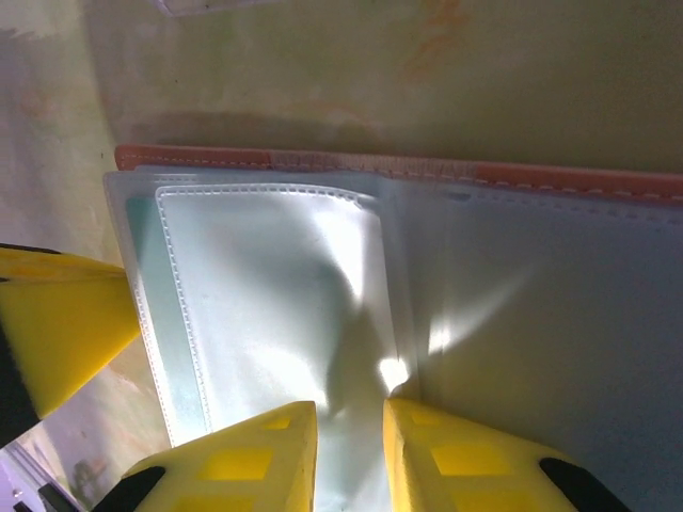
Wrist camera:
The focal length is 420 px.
**camera to the spot at <413, 315> distance pls
Measure in inches.**
I'd estimate 3.1 in.

**What's the distance between the cards seen at <142, 288> and the card holder seen at <512, 320>? Measure in inches.**
Approximately 3.7 in.

**Tell me the distance from the viewpoint to the card holder seen at <512, 320>. Measure in inches.**
Roughly 2.7 in from the viewpoint.

**Which object, the cards seen at <142, 288> or the spot at <483, 138>, has more distance to the camera?**
The cards seen at <142, 288>.

**How far are the table seen at <320, 75> and the spot at <154, 161> from each other? Measure in inches.**
Roughly 2.5 in.

**Depth-wise, the spot at <358, 83> or the spot at <154, 161>: which comes first?**
I'd say the spot at <358, 83>.

**Could you estimate how far the table seen at <320, 75> is from the camera? Measure in inches.**
Approximately 3.1 in.

